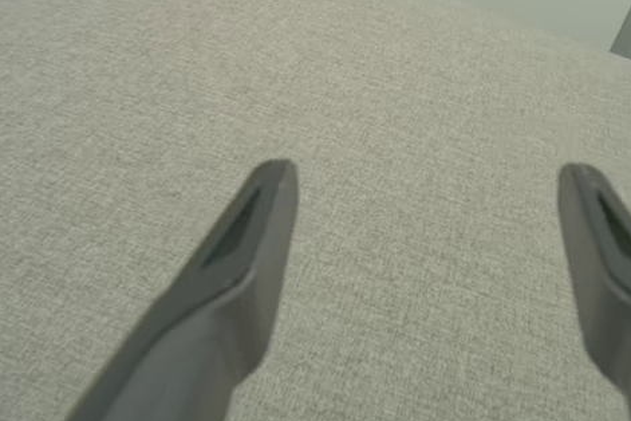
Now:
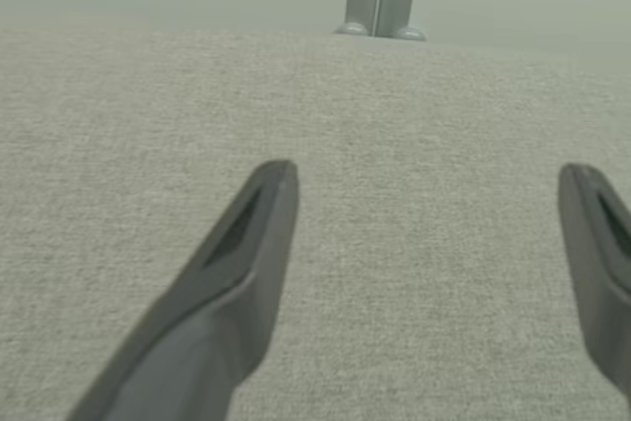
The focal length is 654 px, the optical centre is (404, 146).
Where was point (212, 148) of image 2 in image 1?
[569, 120]
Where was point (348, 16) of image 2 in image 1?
[616, 50]
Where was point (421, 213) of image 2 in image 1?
out of view
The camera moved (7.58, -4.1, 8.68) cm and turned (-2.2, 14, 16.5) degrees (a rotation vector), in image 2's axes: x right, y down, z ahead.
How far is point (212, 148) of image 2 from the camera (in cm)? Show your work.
Same point in image 1: (569, 120)
Lens distortion: small
Corrected for the turn = (569, 120) rotated by (2.2, -14, -16.5) degrees = (391, 74)
Disparity in x = 391 - 212 = 179 px
Pixels from centre = 391 - 404 = -13 px
Depth = (focal length * move right - pixels from centre * move ahead) / disparity = (654 * 7.58 - (-13) * 8.68) / 179 = (4957.32 - (-112.84)) / 179 = 5070.16 / 179 = 28.3 cm
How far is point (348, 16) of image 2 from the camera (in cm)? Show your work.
Same point in image 1: (616, 50)
Lens distortion: small
Corrected for the turn = (616, 50) rotated by (2.2, -14, -16.5) degrees = (415, -3)
Disparity in x = 415 - 348 = 67 px
Pixels from centre = 415 - 404 = 11 px
Depth = (focal length * move right - pixels from centre * move ahead) / disparity = (654 * 7.58 - 11 * 8.68) / 67 = (4957.32 - 95.48) / 67 = 4861.84 / 67 = 72.6 cm
